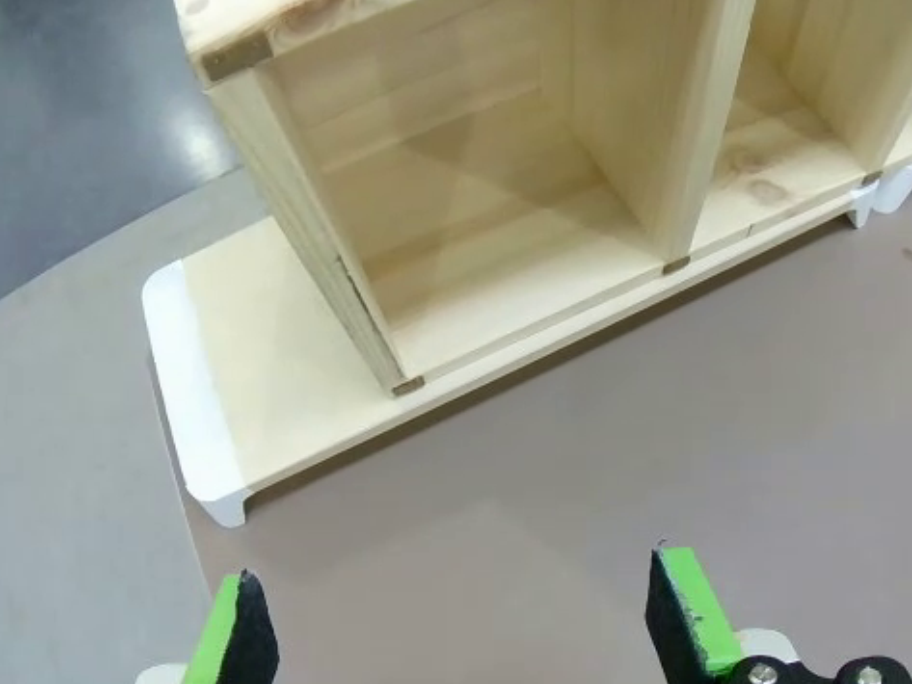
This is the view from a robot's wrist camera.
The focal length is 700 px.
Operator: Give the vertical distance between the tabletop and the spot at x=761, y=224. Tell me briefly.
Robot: It's 2.5 inches up.
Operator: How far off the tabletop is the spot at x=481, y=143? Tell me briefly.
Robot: Its height is 2.6 inches.
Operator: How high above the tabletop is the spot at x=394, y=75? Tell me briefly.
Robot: Its height is 5.3 inches.
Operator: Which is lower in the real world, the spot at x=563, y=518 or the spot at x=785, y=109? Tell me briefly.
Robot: It's the spot at x=563, y=518.
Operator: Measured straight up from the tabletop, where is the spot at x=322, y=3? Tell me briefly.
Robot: Its height is 13.2 inches.
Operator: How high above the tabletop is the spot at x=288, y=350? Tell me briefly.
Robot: Its height is 2.0 inches.
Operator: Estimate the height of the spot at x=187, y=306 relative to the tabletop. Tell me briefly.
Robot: Its height is 2.0 inches.
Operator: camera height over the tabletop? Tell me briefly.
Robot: It's 18.0 inches up.
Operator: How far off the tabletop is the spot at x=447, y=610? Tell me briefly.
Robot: It's 0.0 inches up.
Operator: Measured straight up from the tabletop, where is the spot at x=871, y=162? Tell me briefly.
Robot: It's 3.0 inches up.
